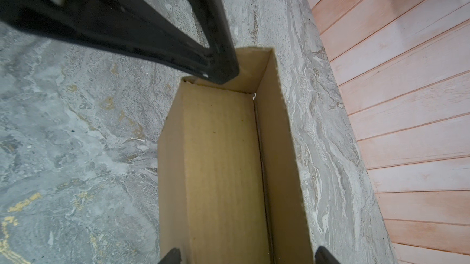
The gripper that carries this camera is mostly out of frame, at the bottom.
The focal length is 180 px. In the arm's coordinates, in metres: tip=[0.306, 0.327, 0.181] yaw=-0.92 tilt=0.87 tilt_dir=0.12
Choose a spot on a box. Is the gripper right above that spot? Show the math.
Box: at (232, 211)
Going straight down, the gripper lands at: (241, 254)
Gap right in the picture ≈ -0.006 m
Gap up in the picture ≈ 0.021 m
Picture right, in the arm's axes = (cos(yaw), sin(yaw)) = (cos(-0.92), sin(-0.92)) = (0.606, -0.796)
Picture up, in the arm's axes = (-sin(yaw), cos(yaw)) = (0.796, 0.606)
Move = gap right × picture right + gap up × picture up = -0.006 × (0.606, -0.796) + 0.021 × (0.796, 0.606) = (0.013, 0.018) m
Target = tip + move = (0.306, 0.327) + (0.013, 0.018) = (0.319, 0.345) m
Length of the move = √(0.013² + 0.018²) = 0.022 m
Lined up (within 0.02 m)? 0.022 ≥ 0.02, so no
